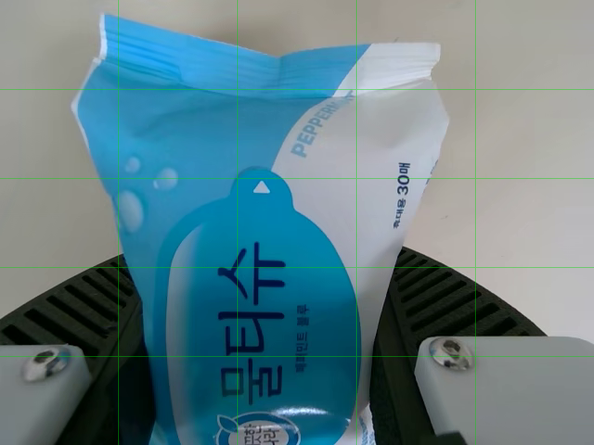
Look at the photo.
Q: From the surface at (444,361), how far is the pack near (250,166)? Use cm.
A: Approximately 5.2cm
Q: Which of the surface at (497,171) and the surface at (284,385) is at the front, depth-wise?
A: The surface at (284,385)
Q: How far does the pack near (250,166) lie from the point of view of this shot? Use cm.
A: Approximately 7.4cm
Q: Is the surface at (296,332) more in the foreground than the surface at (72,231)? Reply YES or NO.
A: YES
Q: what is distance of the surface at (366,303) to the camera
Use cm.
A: Approximately 8.2cm
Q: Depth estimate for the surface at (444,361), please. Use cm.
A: Approximately 6.4cm
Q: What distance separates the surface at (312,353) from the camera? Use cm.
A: Approximately 8.2cm
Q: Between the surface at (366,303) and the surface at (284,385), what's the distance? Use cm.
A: Approximately 2.6cm
